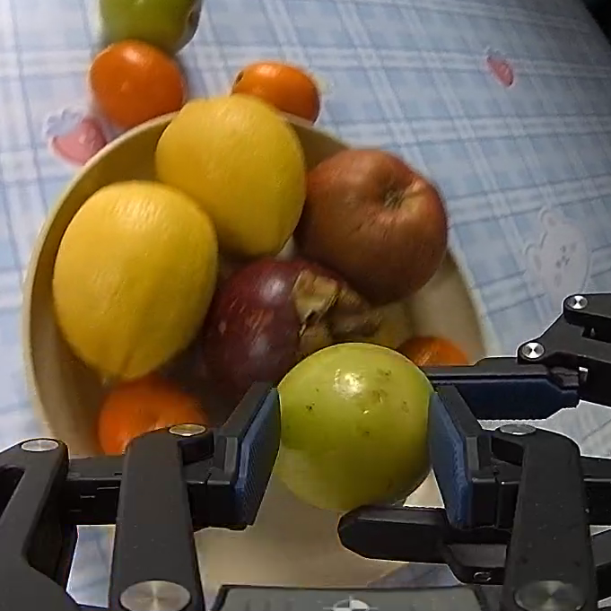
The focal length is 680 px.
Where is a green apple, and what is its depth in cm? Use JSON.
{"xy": [353, 401], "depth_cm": 13.4}
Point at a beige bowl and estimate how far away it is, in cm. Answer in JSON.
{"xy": [293, 546], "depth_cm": 21.0}
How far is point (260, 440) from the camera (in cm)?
11.3
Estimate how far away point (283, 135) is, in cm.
23.4
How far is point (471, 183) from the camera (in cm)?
35.7
